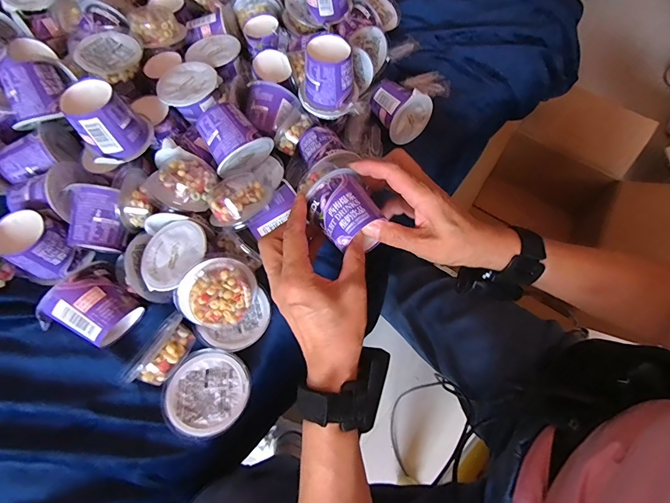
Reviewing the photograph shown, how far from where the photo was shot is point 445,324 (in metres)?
0.568

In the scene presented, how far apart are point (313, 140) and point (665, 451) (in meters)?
0.410

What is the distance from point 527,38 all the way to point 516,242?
413 millimetres

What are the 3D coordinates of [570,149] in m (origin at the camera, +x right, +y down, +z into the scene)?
(0.568, -0.246, 0.829)

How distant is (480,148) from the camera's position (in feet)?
1.713

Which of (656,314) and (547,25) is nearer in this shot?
(656,314)

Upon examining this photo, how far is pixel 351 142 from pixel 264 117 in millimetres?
108

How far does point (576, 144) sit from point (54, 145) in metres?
0.974

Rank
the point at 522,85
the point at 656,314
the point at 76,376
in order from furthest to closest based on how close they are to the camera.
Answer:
1. the point at 522,85
2. the point at 76,376
3. the point at 656,314

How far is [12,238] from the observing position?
38.1cm

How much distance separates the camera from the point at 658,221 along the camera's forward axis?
0.686 metres

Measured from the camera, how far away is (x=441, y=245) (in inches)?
12.78

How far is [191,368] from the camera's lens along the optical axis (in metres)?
0.362

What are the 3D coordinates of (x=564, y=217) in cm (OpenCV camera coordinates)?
(63.8, -9.5, 96.5)

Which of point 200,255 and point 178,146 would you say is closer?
point 200,255

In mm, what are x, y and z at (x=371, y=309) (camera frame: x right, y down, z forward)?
(52, 77, 498)

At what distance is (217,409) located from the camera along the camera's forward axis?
1.150 feet

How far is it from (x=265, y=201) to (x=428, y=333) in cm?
36.4

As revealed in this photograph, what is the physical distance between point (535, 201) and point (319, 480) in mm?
957

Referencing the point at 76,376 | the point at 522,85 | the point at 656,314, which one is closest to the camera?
the point at 656,314

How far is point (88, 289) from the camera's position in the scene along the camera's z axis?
35.8cm

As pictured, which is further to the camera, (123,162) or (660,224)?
(660,224)

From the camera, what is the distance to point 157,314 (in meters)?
0.406
